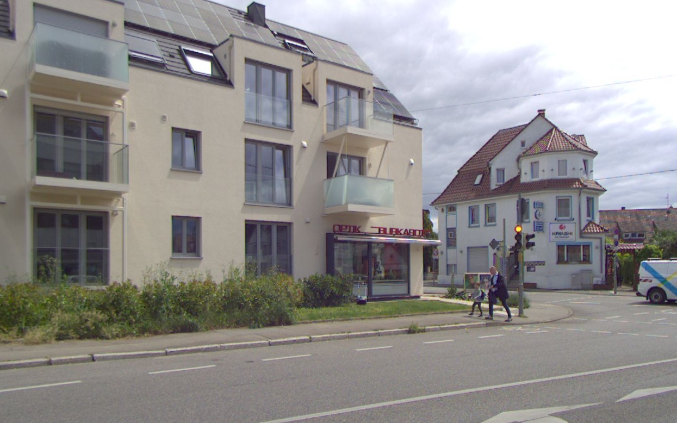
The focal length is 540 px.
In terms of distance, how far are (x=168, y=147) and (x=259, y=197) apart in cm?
363

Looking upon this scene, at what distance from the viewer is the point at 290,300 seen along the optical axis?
1437 centimetres

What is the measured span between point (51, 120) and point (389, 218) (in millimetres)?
13302

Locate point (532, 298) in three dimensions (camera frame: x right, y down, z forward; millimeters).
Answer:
(9128, 3964, 25286)

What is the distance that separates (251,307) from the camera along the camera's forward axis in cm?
1339

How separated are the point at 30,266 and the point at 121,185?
132 inches

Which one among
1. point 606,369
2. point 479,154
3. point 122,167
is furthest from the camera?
point 479,154

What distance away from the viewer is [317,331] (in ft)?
39.7

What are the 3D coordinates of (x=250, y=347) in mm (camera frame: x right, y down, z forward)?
(-1757, 2580, 10384)

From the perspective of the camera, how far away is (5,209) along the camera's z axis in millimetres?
14168

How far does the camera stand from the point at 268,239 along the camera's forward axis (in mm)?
19481

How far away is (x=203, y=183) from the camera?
17.8m

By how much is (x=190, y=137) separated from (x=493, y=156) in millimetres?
33084

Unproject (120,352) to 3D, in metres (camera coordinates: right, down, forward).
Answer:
(-3.95, 2.43, 9.39)

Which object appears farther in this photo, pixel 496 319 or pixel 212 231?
pixel 212 231

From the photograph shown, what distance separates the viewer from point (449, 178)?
50.1 meters

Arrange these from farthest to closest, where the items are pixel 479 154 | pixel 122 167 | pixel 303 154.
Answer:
pixel 479 154, pixel 303 154, pixel 122 167

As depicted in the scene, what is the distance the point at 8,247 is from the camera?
14118 mm

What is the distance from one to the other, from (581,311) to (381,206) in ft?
27.8

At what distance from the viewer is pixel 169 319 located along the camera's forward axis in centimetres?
1198

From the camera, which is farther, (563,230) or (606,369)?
(563,230)

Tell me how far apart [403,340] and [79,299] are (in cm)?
701
